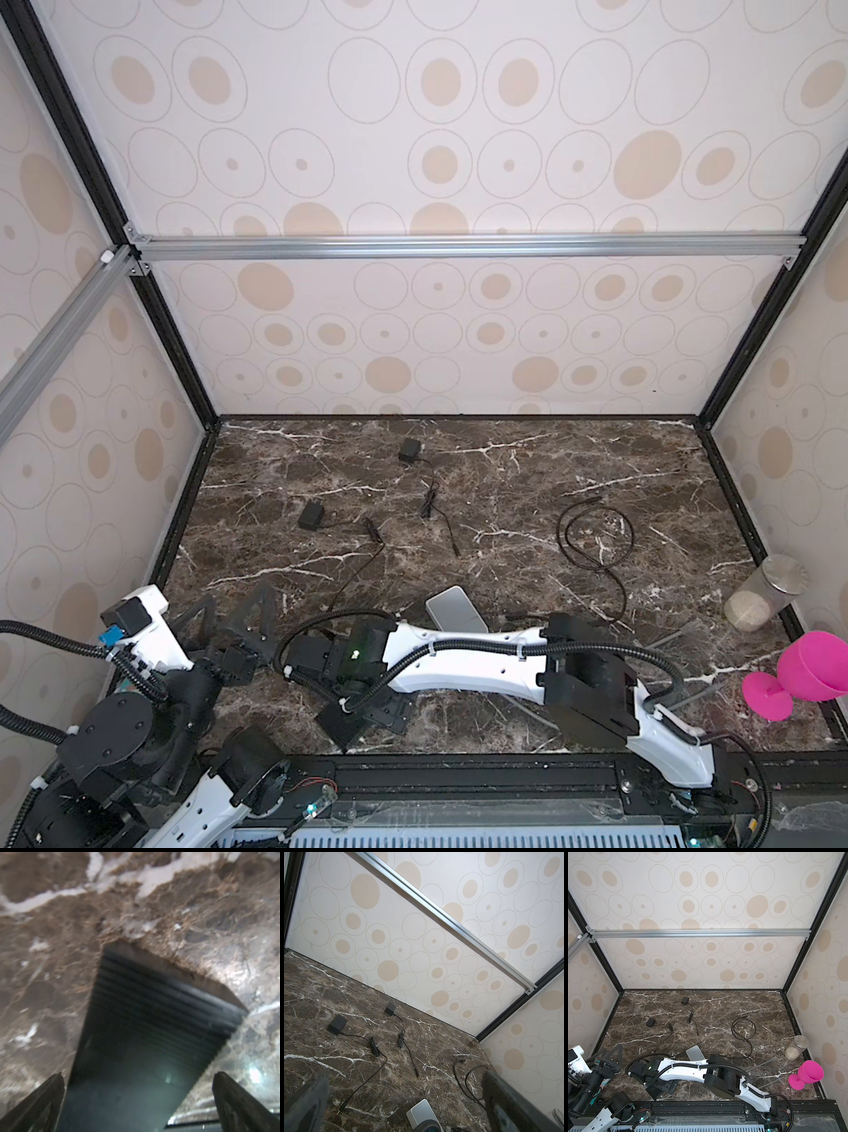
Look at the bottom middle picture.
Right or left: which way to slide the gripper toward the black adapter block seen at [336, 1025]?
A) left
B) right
A)

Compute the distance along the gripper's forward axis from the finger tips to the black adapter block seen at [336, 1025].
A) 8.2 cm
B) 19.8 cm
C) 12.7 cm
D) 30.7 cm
D)

